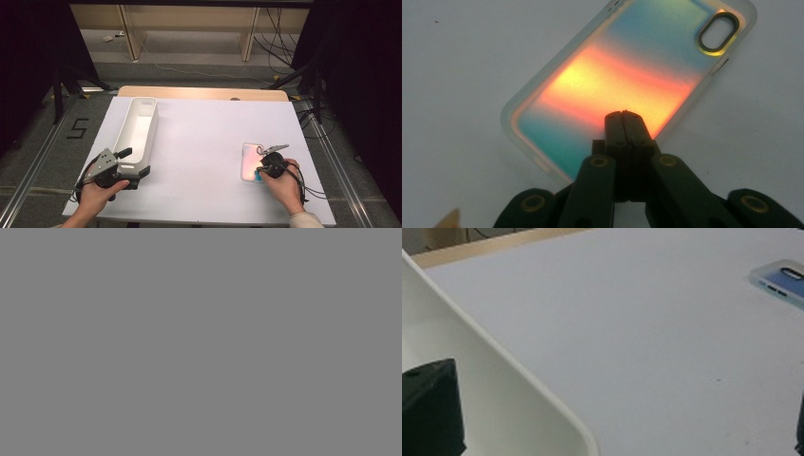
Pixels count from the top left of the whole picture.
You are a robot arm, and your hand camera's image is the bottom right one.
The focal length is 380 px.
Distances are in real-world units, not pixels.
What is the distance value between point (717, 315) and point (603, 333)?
0.117 metres

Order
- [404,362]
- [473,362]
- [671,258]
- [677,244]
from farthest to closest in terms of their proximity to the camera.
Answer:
[677,244]
[671,258]
[404,362]
[473,362]

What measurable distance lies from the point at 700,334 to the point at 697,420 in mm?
106

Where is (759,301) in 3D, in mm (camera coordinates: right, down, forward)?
(163, -41, 393)

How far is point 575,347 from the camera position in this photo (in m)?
0.309

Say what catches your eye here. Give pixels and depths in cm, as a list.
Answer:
- bin (519, 375): 13.4 cm

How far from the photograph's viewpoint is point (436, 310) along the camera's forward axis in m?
0.190

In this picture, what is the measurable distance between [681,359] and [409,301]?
0.655ft

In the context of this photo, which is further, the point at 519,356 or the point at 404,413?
the point at 519,356

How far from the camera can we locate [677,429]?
24.3 centimetres

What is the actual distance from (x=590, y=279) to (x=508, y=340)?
137 mm

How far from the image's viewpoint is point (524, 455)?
158 mm

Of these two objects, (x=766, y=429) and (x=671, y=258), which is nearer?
(x=766, y=429)

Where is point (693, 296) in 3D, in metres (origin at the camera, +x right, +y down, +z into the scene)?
(0.094, -0.047, 0.394)

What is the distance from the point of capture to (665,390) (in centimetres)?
27.2

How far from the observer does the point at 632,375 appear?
284mm

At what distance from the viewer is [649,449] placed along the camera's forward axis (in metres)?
0.227

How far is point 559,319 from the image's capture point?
1.121 ft
